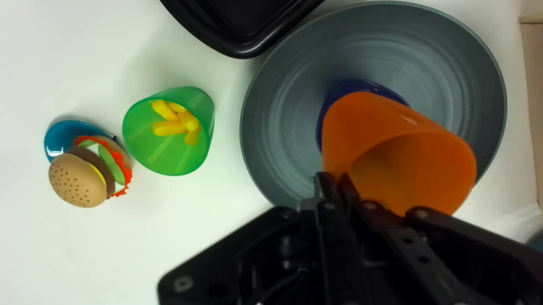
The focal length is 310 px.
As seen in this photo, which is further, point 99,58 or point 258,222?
point 99,58

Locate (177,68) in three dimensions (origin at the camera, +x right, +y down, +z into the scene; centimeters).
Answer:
(-9.9, -8.9, 32.5)

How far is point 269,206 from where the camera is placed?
0.405 metres

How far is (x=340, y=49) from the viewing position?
0.297m

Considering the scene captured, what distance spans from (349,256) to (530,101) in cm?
33.3

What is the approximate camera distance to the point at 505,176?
0.359 metres

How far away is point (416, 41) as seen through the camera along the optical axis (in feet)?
0.939

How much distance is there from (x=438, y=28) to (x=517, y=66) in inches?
3.86

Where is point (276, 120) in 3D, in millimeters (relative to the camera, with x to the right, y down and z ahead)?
(4, -36, 330)

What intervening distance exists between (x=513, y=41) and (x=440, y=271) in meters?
0.305

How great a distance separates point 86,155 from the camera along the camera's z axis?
0.327 m

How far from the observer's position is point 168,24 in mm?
305

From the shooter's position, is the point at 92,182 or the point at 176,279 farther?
the point at 92,182

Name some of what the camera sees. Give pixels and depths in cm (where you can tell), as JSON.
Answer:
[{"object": "blue cup", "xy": [354, 87]}, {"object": "orange cup", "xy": [369, 117]}, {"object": "toy burger", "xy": [80, 178], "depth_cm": 31.5}]

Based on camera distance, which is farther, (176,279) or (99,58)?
(99,58)

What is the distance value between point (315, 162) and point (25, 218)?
1.386ft

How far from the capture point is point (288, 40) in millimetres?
274

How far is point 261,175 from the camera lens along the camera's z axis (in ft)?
1.134
